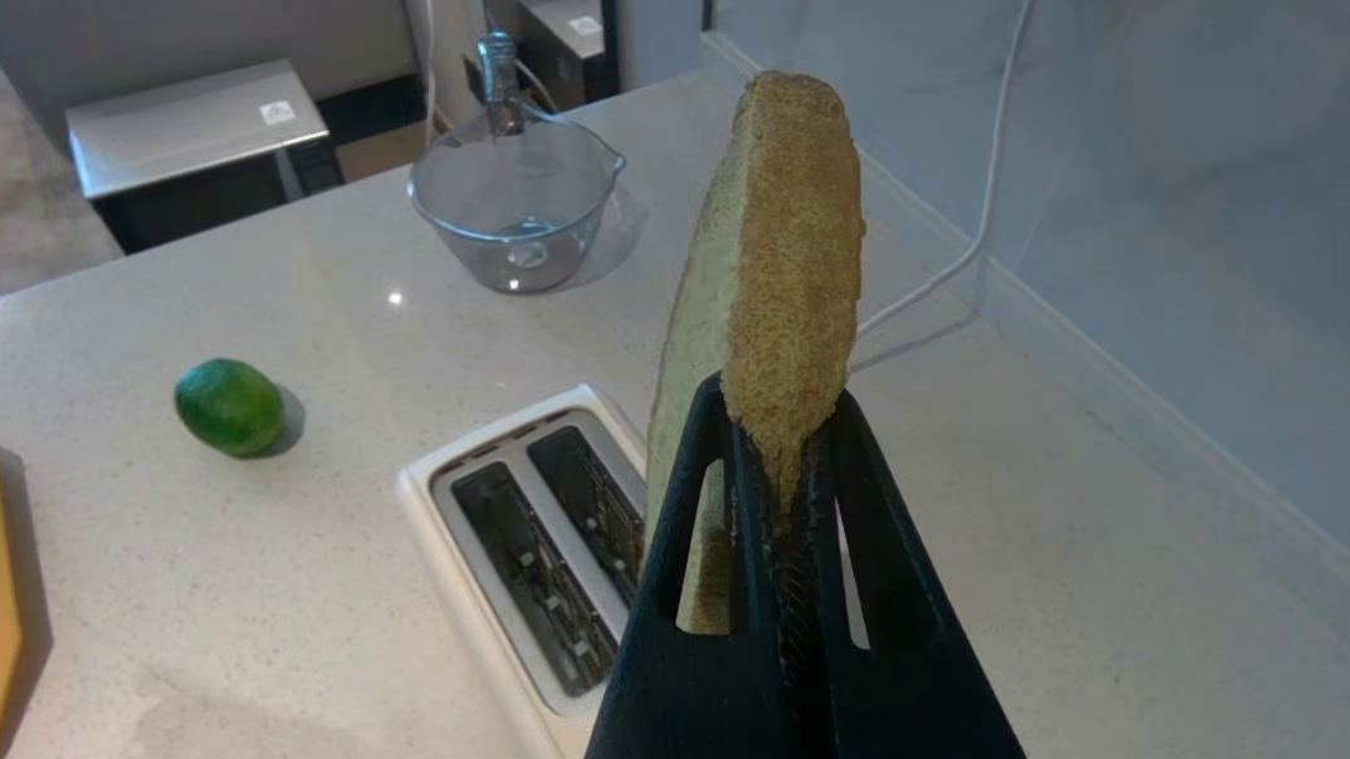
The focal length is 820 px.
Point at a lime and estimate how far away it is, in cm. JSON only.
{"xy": [227, 399], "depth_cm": 56.5}
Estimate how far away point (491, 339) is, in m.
0.679
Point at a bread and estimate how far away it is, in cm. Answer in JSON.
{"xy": [764, 314], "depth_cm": 11.4}
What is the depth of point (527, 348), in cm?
67.4
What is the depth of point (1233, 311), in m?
0.531
